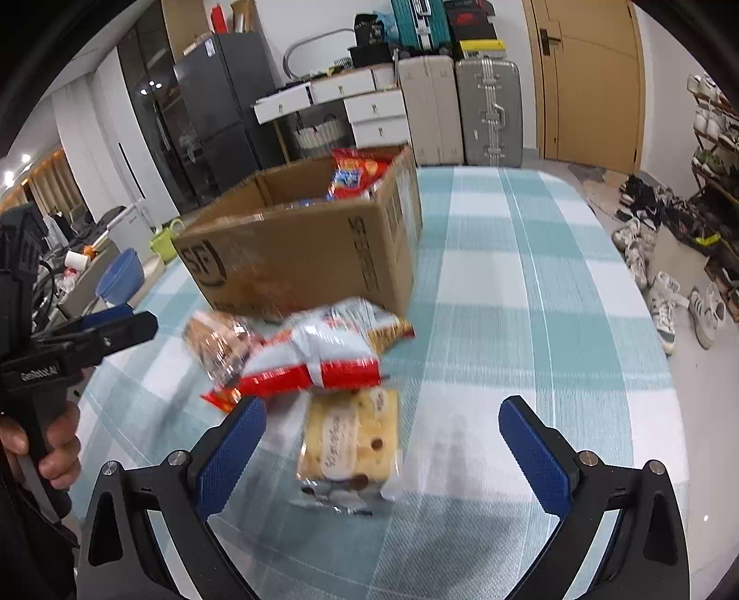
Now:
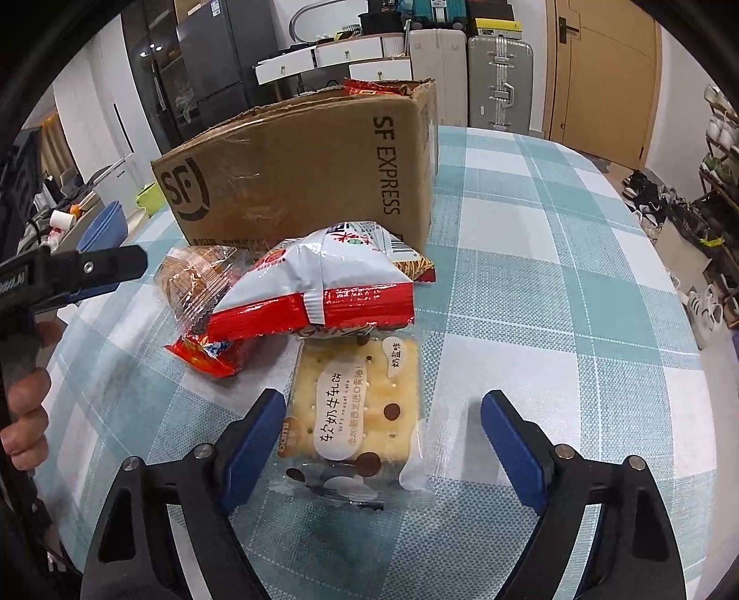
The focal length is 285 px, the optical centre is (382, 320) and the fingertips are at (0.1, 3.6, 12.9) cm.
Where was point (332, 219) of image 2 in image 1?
[326, 295]
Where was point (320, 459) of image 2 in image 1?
[326, 480]
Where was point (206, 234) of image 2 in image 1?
[225, 299]
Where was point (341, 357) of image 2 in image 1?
[339, 403]
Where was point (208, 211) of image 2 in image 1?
[226, 282]
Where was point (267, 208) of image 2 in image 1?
[274, 284]
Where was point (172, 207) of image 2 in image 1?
[192, 275]
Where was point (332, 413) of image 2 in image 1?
[334, 446]
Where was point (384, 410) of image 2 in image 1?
[371, 443]
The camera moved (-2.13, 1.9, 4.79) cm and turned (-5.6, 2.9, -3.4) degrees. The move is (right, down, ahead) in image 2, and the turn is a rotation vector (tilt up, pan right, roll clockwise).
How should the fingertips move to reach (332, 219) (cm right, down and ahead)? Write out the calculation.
In image 1: (326, 295)
Lens distortion: too large to triangulate
Depth ≈ 17.5 cm
Right of the camera ≈ -3.3 cm
Down from the camera ≈ -6.6 cm
Offset = (right, down, depth) - fingertips = (-3.3, -6.6, 17.5) - (0.1, 3.6, 12.9) = (-3.4, -10.2, 4.6) cm
Would closing now pinch that exact spot? no
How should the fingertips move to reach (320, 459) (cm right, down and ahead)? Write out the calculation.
In image 1: (326, 480)
Lens distortion: too large to triangulate
Depth ≈ 11.9 cm
Right of the camera ≈ -2.9 cm
Down from the camera ≈ 6.5 cm
Offset = (right, down, depth) - fingertips = (-2.9, 6.5, 11.9) - (0.1, 3.6, 12.9) = (-3.0, 2.9, -1.0) cm
Would closing now pinch that exact spot? no
